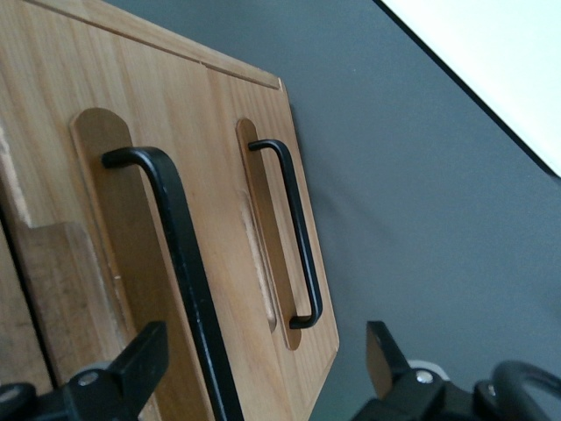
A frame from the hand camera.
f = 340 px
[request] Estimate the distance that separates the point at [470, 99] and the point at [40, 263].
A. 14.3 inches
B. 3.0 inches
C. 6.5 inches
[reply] A. 14.3 inches
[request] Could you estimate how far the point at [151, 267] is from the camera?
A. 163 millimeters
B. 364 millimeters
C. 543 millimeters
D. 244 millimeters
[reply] A. 163 millimeters
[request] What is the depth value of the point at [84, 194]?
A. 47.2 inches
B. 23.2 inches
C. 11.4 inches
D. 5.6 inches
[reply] D. 5.6 inches
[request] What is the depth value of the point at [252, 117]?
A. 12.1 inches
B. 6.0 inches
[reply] A. 12.1 inches
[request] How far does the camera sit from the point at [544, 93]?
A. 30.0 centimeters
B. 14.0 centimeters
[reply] A. 30.0 centimeters
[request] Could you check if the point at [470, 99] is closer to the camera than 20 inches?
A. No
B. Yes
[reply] B. Yes
